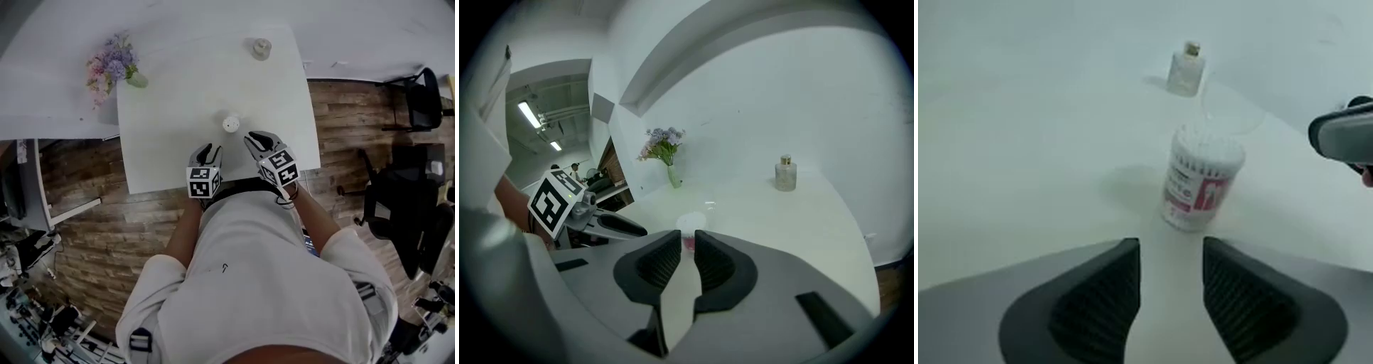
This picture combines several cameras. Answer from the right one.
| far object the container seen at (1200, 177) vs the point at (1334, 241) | The point at (1334, 241) |
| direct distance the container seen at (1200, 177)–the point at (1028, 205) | 6.0 inches |
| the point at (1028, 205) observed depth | 8.3 inches |
